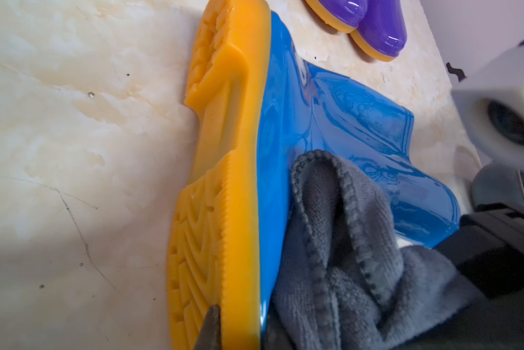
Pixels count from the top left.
What does the arm have to do, in the gripper's frame, to bring its fingertips to the grey cloth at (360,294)?
0.044 m to the right, 0.018 m up and 0.003 m back
